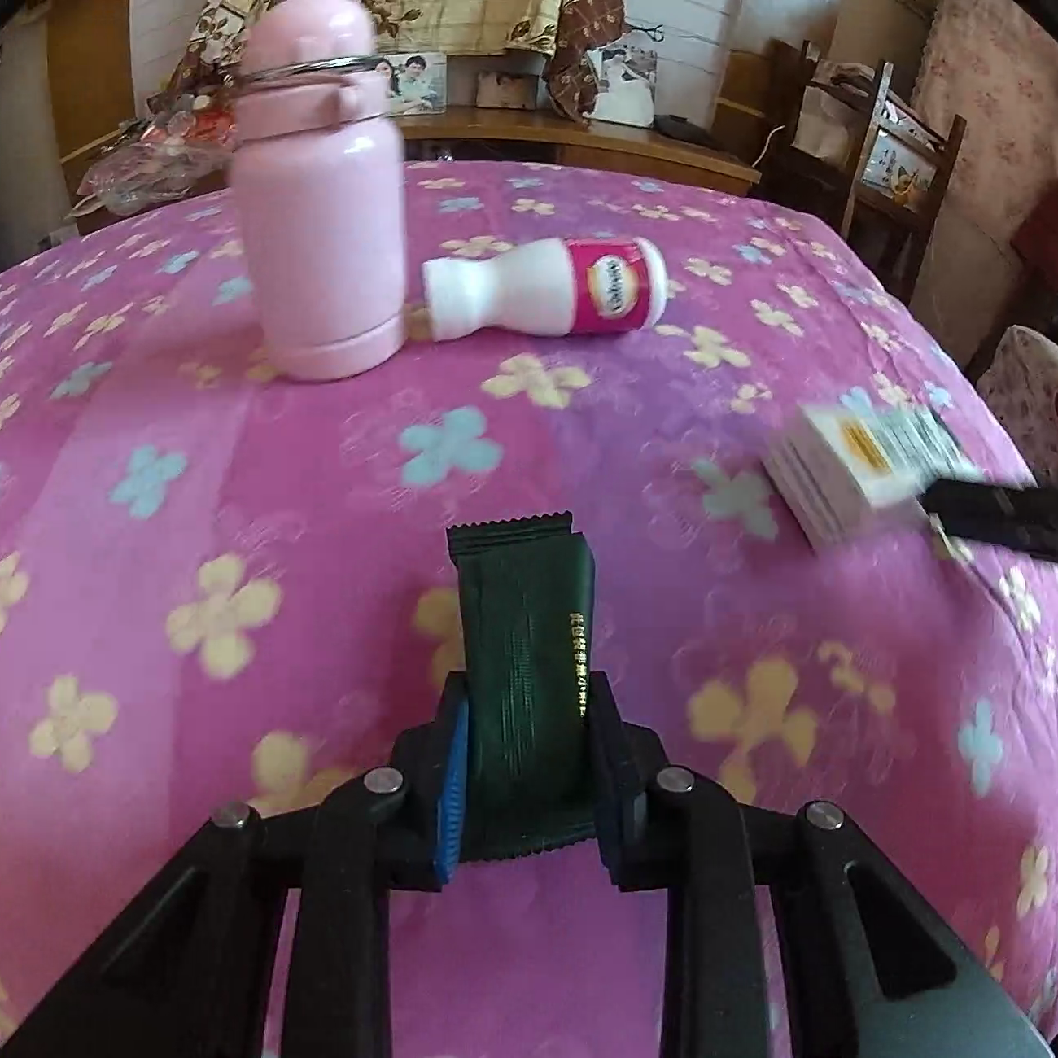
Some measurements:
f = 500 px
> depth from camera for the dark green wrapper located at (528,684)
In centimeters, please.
10.6 cm
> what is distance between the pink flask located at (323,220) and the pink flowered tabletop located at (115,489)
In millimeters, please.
136 mm
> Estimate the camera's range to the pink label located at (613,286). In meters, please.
0.194 m
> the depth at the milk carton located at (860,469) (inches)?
5.7 in
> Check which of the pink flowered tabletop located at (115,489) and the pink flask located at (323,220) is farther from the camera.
the pink flowered tabletop
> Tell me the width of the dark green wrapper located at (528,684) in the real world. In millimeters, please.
26 mm
